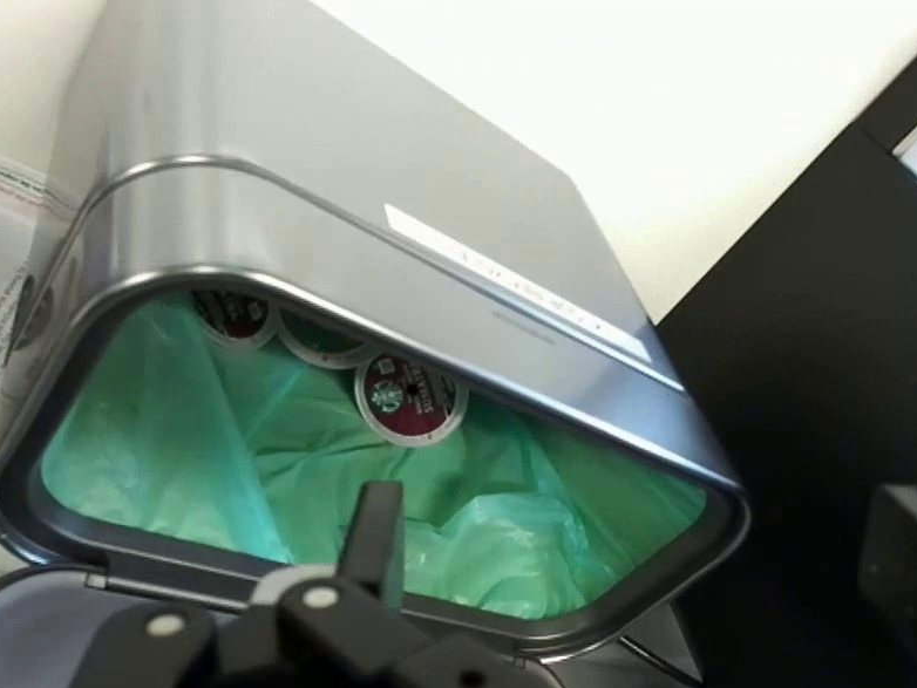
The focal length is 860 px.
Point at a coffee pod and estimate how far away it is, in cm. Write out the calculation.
Position in the image: (413, 400)
Edges: (354, 381), (459, 426)
Apparent size = sqrt((459 - 354)**2 + (426 - 381)**2) = 114 px
Physical size ~ 4.9 cm
Depth = focal length * physical size / apparent size = 860 * 4.9 / 114 = 37.0 cm
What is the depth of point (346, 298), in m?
0.21
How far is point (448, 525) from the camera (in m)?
0.36
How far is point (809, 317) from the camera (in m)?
0.44
